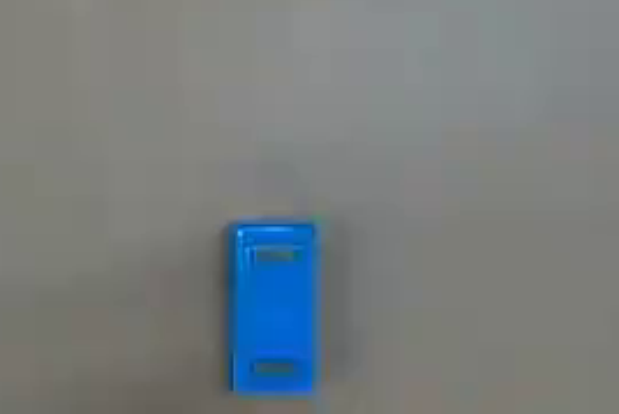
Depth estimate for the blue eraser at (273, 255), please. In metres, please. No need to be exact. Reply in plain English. About 0.56 metres from the camera.
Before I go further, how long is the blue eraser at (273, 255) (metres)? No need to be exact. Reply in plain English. Roughly 0.11 metres at its longest.
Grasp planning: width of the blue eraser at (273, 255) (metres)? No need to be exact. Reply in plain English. Looks like 0.05 metres.
